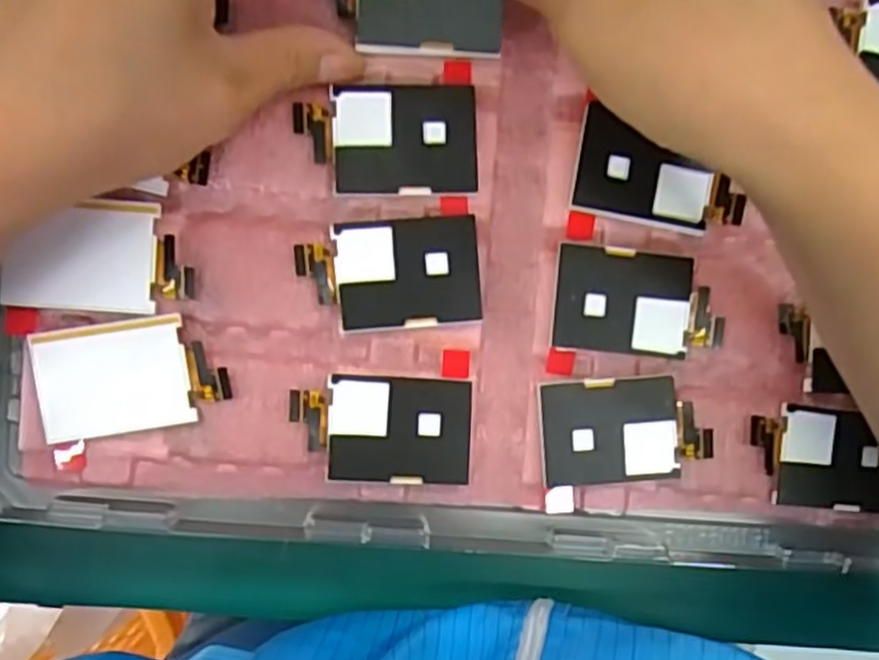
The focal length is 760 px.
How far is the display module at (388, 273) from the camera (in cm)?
24.7
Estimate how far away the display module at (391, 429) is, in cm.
24.9
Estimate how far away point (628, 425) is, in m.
0.253
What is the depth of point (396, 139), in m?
0.240
